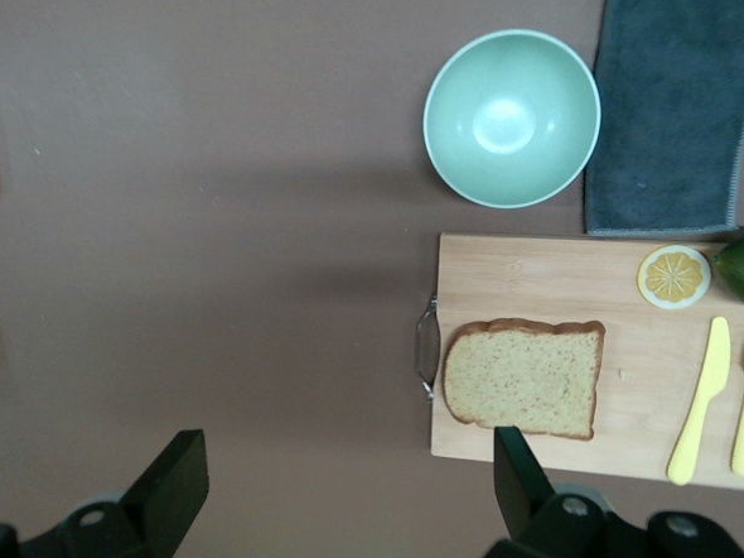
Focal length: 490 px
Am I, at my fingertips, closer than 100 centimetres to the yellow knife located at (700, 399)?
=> yes
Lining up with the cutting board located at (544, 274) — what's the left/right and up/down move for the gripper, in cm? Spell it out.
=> sixteen centimetres right / one centimetre up
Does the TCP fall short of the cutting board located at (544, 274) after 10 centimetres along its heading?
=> yes
